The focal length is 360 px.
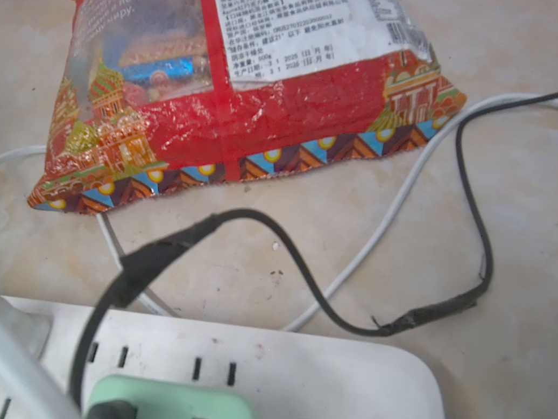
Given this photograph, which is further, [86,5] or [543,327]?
[86,5]

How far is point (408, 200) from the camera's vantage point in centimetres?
19.1

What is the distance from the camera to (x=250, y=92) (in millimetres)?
171

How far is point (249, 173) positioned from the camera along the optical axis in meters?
0.191

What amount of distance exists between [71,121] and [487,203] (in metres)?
0.200

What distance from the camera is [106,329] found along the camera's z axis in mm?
123

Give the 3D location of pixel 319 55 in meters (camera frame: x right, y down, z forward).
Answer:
(0.015, -0.061, 0.176)

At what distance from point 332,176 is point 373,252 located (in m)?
0.044

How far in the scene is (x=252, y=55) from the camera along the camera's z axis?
17.4 cm

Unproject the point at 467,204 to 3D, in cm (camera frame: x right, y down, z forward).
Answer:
(8.3, 0.0, 19.1)

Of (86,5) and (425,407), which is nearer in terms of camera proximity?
(425,407)

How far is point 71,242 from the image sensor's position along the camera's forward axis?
17.5cm

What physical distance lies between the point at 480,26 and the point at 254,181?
16.1 centimetres

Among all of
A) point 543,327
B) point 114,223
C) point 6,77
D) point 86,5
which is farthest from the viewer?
point 6,77

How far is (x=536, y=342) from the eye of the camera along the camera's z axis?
0.157 metres

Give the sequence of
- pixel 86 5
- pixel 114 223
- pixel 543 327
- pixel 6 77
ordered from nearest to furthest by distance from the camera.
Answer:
pixel 543 327
pixel 114 223
pixel 86 5
pixel 6 77

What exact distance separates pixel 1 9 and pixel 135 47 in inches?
8.89

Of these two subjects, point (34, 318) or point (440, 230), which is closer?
point (34, 318)

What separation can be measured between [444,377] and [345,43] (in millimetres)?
134

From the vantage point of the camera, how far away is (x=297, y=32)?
7.00 inches

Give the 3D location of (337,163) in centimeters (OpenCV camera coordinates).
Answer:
(2.8, -2.0, 20.4)

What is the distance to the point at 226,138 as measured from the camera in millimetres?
172

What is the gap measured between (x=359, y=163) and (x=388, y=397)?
115mm
